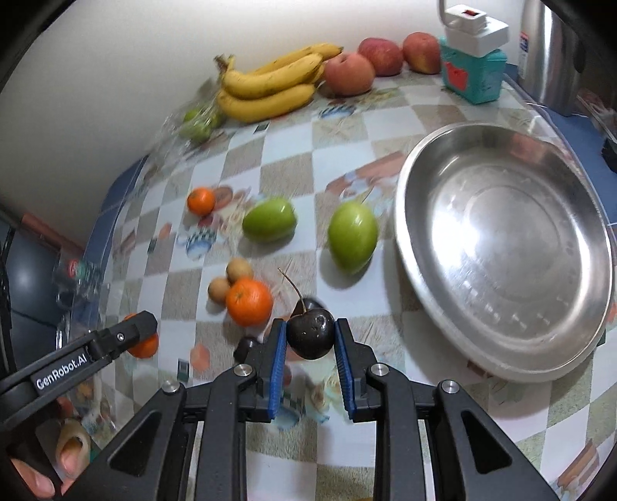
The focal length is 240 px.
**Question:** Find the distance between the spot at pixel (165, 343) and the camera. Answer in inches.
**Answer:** 9.3 in

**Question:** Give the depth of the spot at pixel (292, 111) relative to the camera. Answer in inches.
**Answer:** 12.0 in

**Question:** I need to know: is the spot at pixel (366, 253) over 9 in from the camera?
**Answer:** nope

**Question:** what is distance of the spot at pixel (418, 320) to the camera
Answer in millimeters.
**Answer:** 159 mm

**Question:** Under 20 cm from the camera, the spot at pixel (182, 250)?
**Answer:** nope

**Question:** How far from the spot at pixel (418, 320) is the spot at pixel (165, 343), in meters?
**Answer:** 0.269 m

